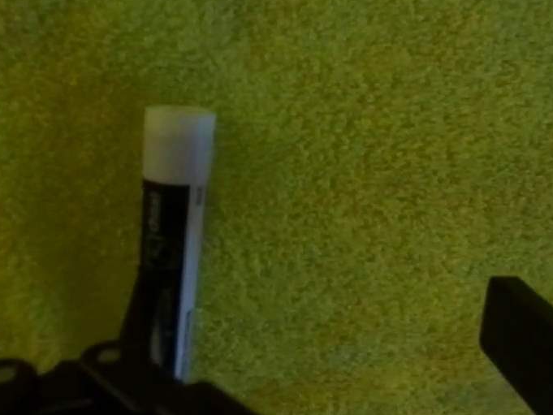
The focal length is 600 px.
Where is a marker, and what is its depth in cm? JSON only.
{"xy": [180, 126], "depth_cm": 15.8}
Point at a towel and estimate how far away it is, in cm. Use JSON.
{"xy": [455, 69], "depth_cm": 17.5}
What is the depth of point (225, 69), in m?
0.164
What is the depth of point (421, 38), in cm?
17.1
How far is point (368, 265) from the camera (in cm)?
19.0
